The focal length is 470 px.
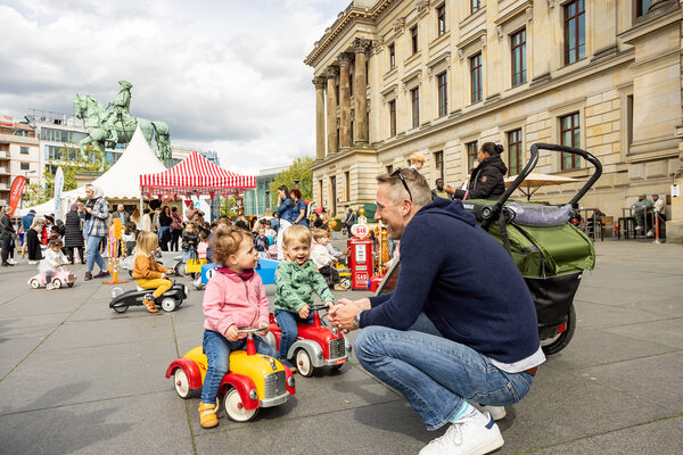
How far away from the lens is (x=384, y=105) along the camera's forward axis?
129 feet

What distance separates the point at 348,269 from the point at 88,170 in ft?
135

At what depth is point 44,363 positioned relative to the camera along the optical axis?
416 cm

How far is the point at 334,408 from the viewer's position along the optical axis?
3.01m

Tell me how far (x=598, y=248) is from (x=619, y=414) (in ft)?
47.2

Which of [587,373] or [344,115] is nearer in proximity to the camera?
[587,373]

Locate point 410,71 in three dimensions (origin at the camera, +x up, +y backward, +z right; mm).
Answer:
(11546, -34969, 5080)

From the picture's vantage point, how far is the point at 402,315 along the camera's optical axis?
7.68ft

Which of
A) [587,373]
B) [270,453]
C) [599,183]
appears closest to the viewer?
[270,453]

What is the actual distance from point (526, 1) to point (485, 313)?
26.0 metres

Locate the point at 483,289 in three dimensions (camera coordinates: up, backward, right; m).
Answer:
(-0.29, -2.22, 0.66)

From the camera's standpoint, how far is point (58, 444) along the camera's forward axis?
2561mm

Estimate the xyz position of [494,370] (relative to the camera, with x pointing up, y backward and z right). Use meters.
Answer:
(-0.69, -2.28, 0.74)

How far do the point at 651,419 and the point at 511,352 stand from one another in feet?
3.57

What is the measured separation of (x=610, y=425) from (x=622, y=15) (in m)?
21.6

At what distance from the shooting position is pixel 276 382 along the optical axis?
2.86 m

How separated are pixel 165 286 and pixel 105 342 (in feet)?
6.76

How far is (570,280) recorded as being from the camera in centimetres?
298

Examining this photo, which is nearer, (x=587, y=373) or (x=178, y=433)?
(x=178, y=433)

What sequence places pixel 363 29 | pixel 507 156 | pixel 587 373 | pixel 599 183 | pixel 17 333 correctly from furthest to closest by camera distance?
pixel 363 29, pixel 507 156, pixel 599 183, pixel 17 333, pixel 587 373

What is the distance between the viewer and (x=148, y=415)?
296 cm

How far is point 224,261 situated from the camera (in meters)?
3.27

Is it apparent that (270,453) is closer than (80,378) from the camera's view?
Yes
